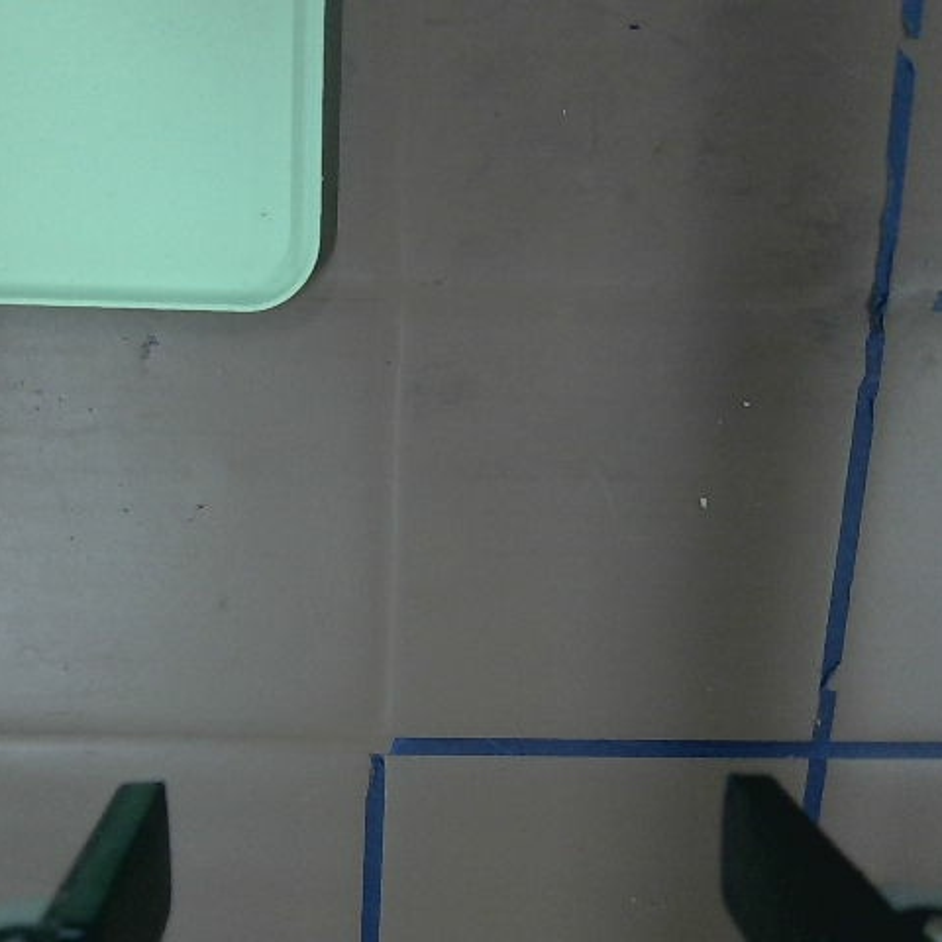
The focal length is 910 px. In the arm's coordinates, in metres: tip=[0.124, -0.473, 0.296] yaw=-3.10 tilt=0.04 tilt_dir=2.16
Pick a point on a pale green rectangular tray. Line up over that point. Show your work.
Pale green rectangular tray: pixel (18, 138)
Going straight down, the gripper lands at: (390, 510)
Offset right in the image: about -0.166 m
Offset up in the image: about 0.178 m
Image right, in the arm's axes = (cos(yaw), sin(yaw)) = (cos(-3.10), sin(-3.10)) = (-0.999, -0.042)
Image up, in the arm's axes = (-sin(yaw), cos(yaw)) = (0.042, -0.999)
Move = offset right * image right + offset up * image up = -0.166 * (-0.999, -0.042) + 0.178 * (0.042, -0.999) = (0.173, -0.171) m
New position = tip + move = (0.124, -0.473) + (0.173, -0.171) = (0.297, -0.644) m
Length of the move = sqrt(0.173^2 + (-0.171)^2) = 0.243 m
Lined up before moving (within 0.02 m)? 0.243 >= 0.02, so no
